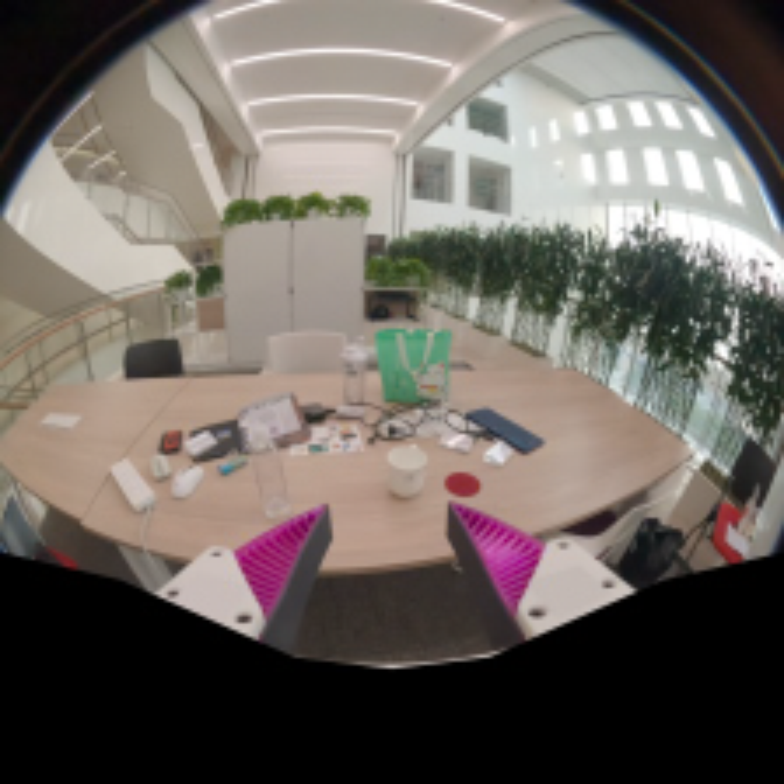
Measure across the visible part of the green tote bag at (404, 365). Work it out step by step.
Actual size ≈ 23.9 cm
Edges: (379, 365), (446, 365)
Size in pixels = 446 - 379 = 67 px
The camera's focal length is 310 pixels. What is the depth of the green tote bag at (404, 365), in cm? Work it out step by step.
Depth = focal length × actual size / size in pixels = 310 × 23.9 / 67 = 110.6 cm
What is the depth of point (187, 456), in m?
0.72
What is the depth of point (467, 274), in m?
4.33
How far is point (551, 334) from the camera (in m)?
3.08
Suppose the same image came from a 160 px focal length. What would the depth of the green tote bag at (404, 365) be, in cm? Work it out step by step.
Depth = focal length × actual size / size in pixels = 160 × 23.9 / 67 = 57.1 cm
